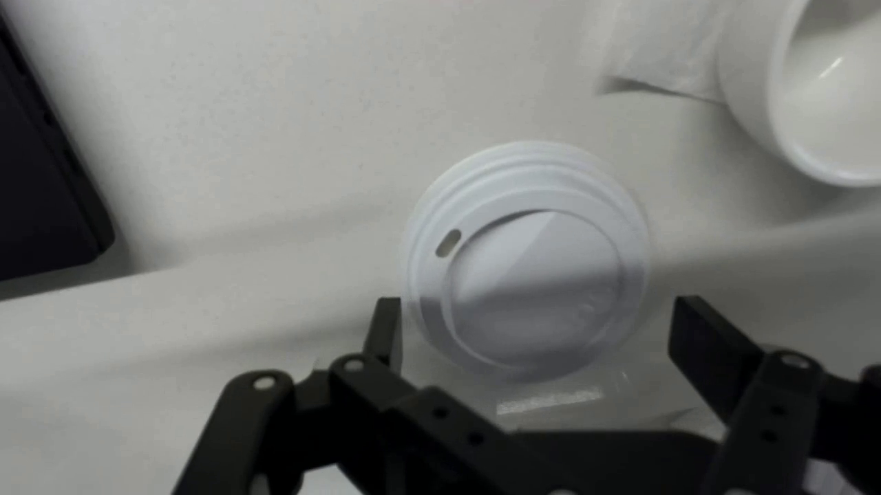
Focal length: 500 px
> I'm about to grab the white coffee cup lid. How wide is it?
88mm
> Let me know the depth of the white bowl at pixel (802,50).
147mm
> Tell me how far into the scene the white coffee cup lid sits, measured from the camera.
176mm
